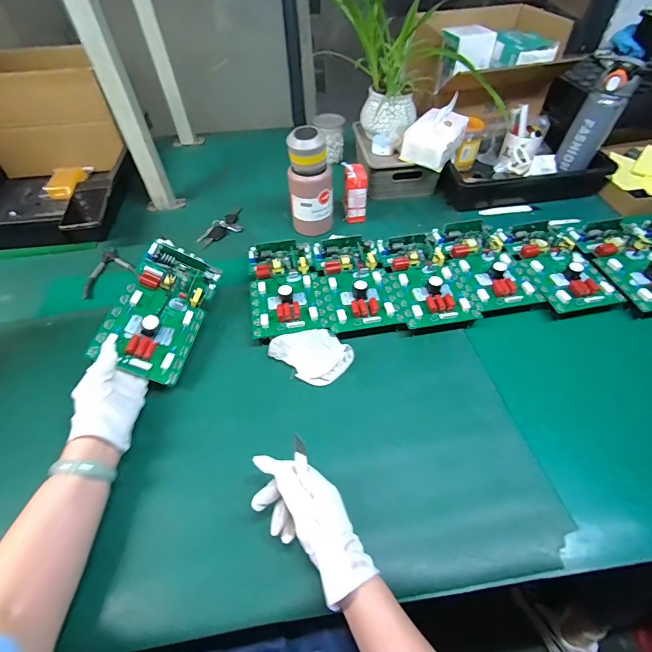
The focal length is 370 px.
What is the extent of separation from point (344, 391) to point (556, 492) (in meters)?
0.31

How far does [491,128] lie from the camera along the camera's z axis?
92.4 cm

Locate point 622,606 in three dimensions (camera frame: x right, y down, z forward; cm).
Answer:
(60.9, 57.7, 75.3)

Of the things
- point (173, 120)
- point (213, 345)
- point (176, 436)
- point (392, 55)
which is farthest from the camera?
point (173, 120)

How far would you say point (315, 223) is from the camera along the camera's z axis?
0.80 m

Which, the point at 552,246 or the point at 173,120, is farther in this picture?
the point at 173,120

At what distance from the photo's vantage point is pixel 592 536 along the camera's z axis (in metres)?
0.42

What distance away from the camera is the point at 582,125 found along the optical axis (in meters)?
0.77

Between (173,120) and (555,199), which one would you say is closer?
(555,199)

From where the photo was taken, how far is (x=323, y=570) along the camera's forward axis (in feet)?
1.19

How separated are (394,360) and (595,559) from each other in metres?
0.33

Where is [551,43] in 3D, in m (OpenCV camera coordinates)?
(0.530, -0.665, 0.861)

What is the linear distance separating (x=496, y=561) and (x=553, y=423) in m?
0.22

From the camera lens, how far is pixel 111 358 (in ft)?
1.67

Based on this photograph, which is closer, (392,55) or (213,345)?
(213,345)

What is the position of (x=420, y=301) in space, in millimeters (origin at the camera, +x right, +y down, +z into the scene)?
(161, -41, 625)

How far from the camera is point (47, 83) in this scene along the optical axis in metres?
0.83

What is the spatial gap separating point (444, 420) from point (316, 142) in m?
0.53

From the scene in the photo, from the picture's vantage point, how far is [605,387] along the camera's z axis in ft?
1.89

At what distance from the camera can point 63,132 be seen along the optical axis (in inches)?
35.51

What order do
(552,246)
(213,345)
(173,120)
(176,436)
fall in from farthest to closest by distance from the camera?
(173,120)
(552,246)
(213,345)
(176,436)

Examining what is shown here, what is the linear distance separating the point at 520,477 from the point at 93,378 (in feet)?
1.84

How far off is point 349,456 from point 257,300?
0.987 ft
